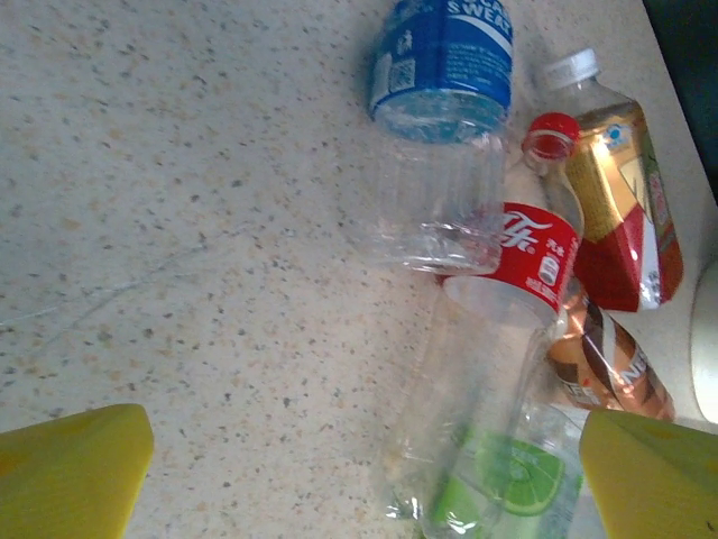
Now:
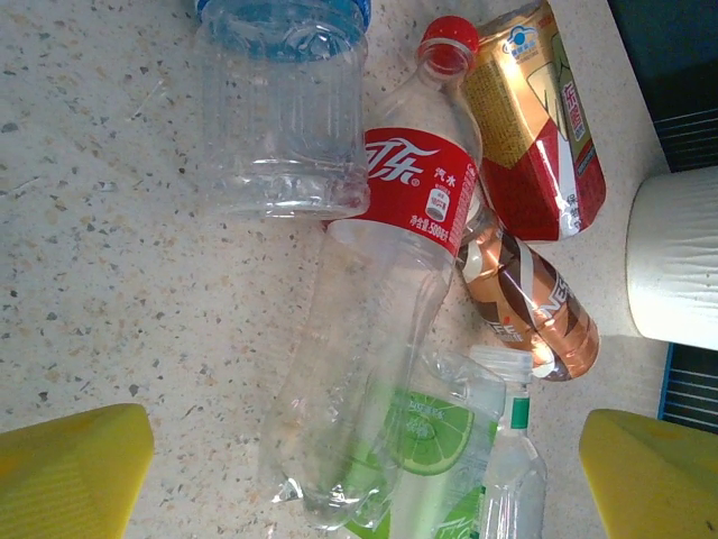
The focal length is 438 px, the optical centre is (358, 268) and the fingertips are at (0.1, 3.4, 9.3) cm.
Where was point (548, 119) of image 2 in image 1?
[635, 203]
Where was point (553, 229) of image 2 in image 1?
[633, 301]
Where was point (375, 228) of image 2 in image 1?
[481, 286]
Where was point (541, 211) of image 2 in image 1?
[622, 284]
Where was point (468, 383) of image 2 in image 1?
[557, 435]
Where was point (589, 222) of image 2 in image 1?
[667, 298]
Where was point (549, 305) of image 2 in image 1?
[629, 372]
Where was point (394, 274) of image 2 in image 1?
[502, 328]
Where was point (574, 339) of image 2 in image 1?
[651, 408]
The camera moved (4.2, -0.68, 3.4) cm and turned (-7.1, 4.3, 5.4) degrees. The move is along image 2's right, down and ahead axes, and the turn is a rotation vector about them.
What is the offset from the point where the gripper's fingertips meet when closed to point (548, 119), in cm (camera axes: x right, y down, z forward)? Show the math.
In image 1: (635, 203)
Lens distortion: small
Without the rotation = (635, 203) rotated by (7.1, -4.3, -5.4) degrees = (589, 126)
Shift in x = 589 − 548 = 41 px
Pixels from centre = 589 − 358 = 231 px
Depth = (focal length × move right − pixels from centre × move ahead) ÷ shift = (438 × 4.2 − 231 × 3.4) ÷ 41 = (1839.6 − 785.4) ÷ 41 = 1054.2 ÷ 41 = 25.7 cm
Right of the camera = (x − centre x) × depth ÷ focal length = (548 − 358) × 25.7 ÷ 438 = 11.1 cm
Down from the camera = (y − centre y) × depth ÷ focal length = (119 − 268) × 25.7 ÷ 438 = -8.7 cm
From the fingertips = (right, down, depth) − fingertips = (11.1, -8.7, 25.7) − (0.1, 3.4, 9.3) = (11.0, -12.1, 16.4) cm
If I closed now, would that point be between the fingertips? no
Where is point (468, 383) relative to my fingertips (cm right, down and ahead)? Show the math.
In image 1: (557, 435)
Lens distortion: small
Without the rotation = (557, 435) rotated by (7.1, -4.3, -5.4) degrees = (524, 355)
Shift in x = 524 − 468 = 56 px
Pixels from centre = 524 − 358 = 166 px
Depth = (focal length × move right − pixels from centre × move ahead) ÷ shift = (438 × 4.2 − 166 × 3.4) ÷ 56 = (1839.6 − 564.4) ÷ 56 = 1275.2 ÷ 56 = 22.8 cm
Right of the camera = (x − centre x) × depth ÷ focal length = (468 − 358) × 22.8 ÷ 438 = 5.7 cm
Down from the camera = (y − centre y) × depth ÷ focal length = (383 − 268) × 22.8 ÷ 438 = 6.0 cm
From the fingertips = (right, down, depth) − fingertips = (5.7, 6.0, 22.8) − (0.1, 3.4, 9.3) = (5.6, 2.6, 13.5) cm
If I closed now, would that point be between the fingertips? no
